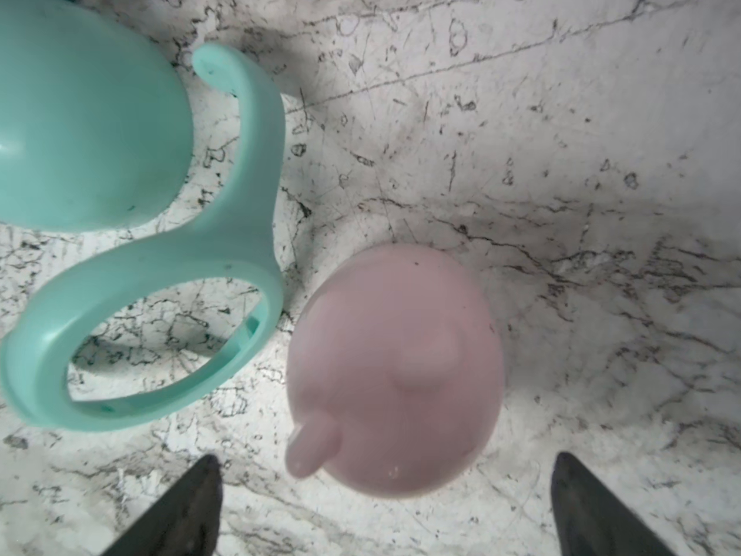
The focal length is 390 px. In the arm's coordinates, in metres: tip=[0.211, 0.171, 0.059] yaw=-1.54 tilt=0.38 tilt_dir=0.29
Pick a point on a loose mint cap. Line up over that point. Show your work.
Loose mint cap: pixel (33, 110)
Spot straight below the gripper: (390, 482)
Gap right in the image ≈ -0.092 m
Gap up in the image ≈ 0.083 m
Image right, in the arm's axes = (cos(yaw), sin(yaw)) = (cos(-1.54), sin(-1.54)) = (0.031, -1.000)
Image up, in the arm's axes = (-sin(yaw), cos(yaw)) = (1.000, 0.031)
Move = gap right · image right + gap up · image up = -0.092 · (0.031, -1.000) + 0.083 · (1.000, 0.031) = (0.080, 0.095) m
Target = tip + move = (0.211, 0.171) + (0.080, 0.095) = (0.291, 0.266) m
Length of the move = √(0.080² + 0.095²) = 0.124 m
Lined up before moving (within 0.02 m)? 0.124 ≥ 0.02, so no
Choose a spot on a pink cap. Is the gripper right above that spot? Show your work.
Pink cap: pixel (396, 372)
Spot straight below the gripper: (390, 482)
Gap right in the image ≈ 0.002 m
Gap up in the image ≈ 0.026 m
Image right, in the arm's axes = (cos(yaw), sin(yaw)) = (cos(-1.54), sin(-1.54)) = (0.031, -1.000)
Image up, in the arm's axes = (-sin(yaw), cos(yaw)) = (1.000, 0.031)
Move = gap right · image right + gap up · image up = 0.002 · (0.031, -1.000) + 0.026 · (1.000, 0.031) = (0.026, -0.001) m
Target = tip + move = (0.211, 0.171) + (0.026, -0.001) = (0.237, 0.170) m
Length of the move = √(0.026² + (-0.001)²) = 0.026 m
Lined up (within 0.02 m)? 0.026 ≥ 0.02, so no
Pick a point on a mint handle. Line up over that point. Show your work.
Mint handle: pixel (178, 311)
Spot straight below the gripper: (390, 482)
Gap right in the image ≈ -0.086 m
Gap up in the image ≈ 0.025 m
Image right, in the arm's axes = (cos(yaw), sin(yaw)) = (cos(-1.54), sin(-1.54)) = (0.031, -1.000)
Image up, in the arm's axes = (-sin(yaw), cos(yaw)) = (1.000, 0.031)
Move = gap right · image right + gap up · image up = -0.086 · (0.031, -1.000) + 0.025 · (1.000, 0.031) = (0.022, 0.087) m
Target = tip + move = (0.211, 0.171) + (0.022, 0.087) = (0.233, 0.258) m
Length of the move = √(0.022² + 0.087²) = 0.090 m
Lined up before moving (within 0.02 m)? 0.090 ≥ 0.02, so no
